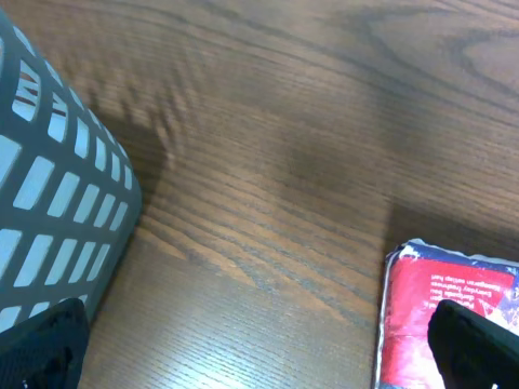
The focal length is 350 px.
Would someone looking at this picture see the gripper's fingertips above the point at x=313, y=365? Yes.
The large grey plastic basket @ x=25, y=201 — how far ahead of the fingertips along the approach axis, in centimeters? Roughly 6.5 cm.
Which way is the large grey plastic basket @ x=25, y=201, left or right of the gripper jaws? I'd say left.
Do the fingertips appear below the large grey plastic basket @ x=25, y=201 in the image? Yes.
